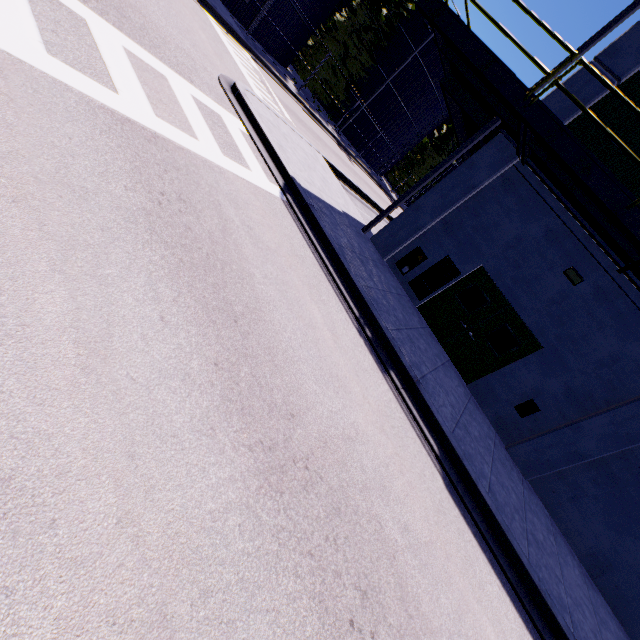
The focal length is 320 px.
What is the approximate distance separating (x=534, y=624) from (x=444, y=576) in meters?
2.74

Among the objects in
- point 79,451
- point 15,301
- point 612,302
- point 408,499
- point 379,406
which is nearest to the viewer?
point 79,451

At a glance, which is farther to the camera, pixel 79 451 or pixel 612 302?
pixel 612 302

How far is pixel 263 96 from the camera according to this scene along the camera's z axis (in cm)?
1281

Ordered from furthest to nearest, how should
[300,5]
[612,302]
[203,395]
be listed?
[300,5] → [612,302] → [203,395]

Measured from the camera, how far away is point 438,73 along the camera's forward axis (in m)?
30.9

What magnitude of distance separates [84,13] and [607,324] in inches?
510

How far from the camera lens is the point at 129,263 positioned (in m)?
3.10

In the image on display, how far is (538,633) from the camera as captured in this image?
5.21 metres

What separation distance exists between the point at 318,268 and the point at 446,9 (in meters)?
7.07

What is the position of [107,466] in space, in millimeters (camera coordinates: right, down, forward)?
(-1366, 942, 2057)

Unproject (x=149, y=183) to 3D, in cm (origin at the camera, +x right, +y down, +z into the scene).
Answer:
(-215, -172, 403)

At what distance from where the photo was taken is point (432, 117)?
35.0 m

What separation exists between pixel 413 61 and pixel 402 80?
64.1 inches

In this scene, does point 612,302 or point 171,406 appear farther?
point 612,302

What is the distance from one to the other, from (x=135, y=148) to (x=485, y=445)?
30.7ft

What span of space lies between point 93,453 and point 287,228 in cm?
555

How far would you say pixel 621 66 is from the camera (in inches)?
321

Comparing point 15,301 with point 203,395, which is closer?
point 15,301

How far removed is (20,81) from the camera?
3.34m

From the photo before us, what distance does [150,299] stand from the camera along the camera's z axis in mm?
3047

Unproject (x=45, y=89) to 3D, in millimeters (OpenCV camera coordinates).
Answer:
(-3048, -2559, 3553)

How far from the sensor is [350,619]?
2768 mm
